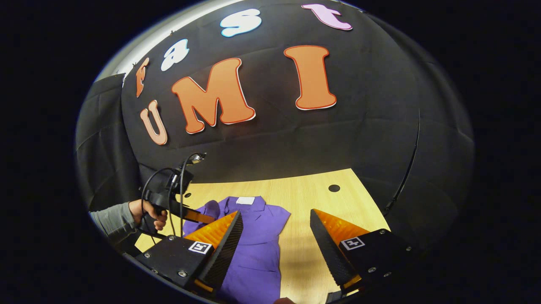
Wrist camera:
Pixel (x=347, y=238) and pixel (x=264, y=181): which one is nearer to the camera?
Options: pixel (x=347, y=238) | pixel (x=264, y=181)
pixel (x=347, y=238)
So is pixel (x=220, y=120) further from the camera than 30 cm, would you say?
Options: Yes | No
Yes
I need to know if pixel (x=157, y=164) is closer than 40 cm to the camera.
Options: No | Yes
No
